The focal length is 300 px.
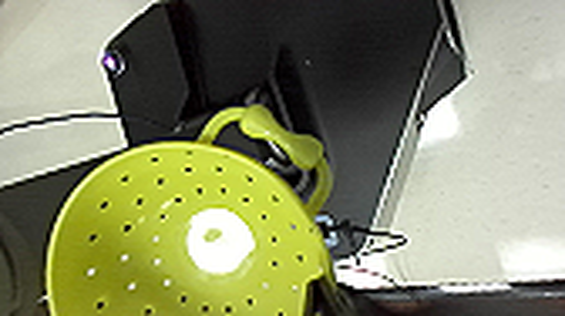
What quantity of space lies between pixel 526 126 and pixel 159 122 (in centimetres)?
72.6

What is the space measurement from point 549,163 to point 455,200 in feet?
0.60

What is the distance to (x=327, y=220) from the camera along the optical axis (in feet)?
1.52

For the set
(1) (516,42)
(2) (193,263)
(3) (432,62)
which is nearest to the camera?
(2) (193,263)

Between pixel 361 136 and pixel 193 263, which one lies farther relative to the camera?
pixel 361 136

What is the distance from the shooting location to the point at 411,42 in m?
0.38

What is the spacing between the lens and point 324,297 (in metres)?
0.12

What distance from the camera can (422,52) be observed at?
1.227 ft

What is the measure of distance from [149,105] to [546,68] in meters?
0.77

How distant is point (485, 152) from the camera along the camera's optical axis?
2.081ft

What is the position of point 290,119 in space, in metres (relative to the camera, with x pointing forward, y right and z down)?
(0.434, 0.013, -0.055)

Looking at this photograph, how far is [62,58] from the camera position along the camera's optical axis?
118.3 cm

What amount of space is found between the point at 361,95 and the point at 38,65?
144.1 cm

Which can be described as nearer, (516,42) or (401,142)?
(401,142)

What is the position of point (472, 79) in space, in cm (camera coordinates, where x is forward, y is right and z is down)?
(61.2, 38.4, -16.0)

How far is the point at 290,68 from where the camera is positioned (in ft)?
1.48

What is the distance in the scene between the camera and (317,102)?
442 mm

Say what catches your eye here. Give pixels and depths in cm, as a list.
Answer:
- yellow-green bowl (173, 247): 15.1 cm
